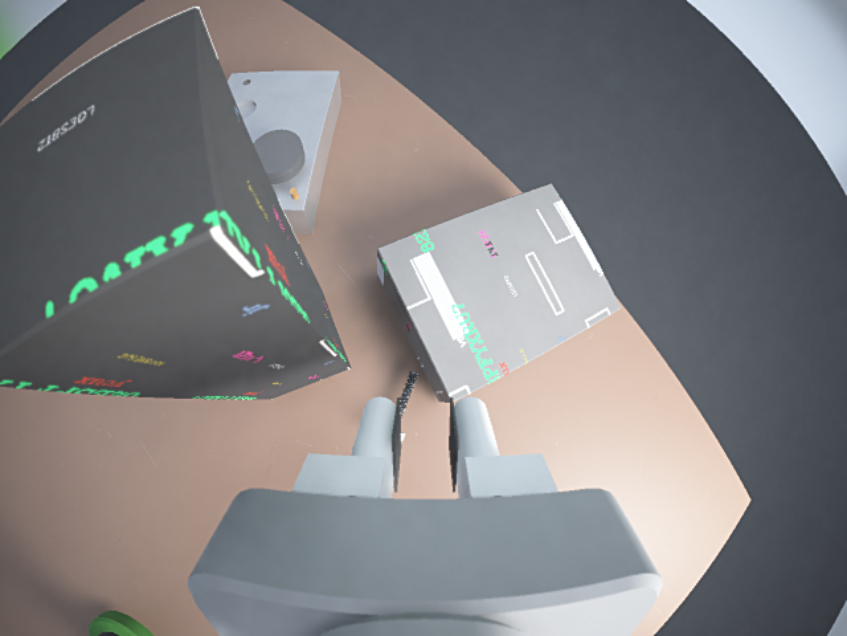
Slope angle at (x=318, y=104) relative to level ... 0 degrees
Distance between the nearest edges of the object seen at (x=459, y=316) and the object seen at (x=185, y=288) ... 4cm
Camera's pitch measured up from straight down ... 14 degrees
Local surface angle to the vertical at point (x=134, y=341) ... 0 degrees
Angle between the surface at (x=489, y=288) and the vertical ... 90 degrees
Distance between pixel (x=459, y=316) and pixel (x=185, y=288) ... 19cm
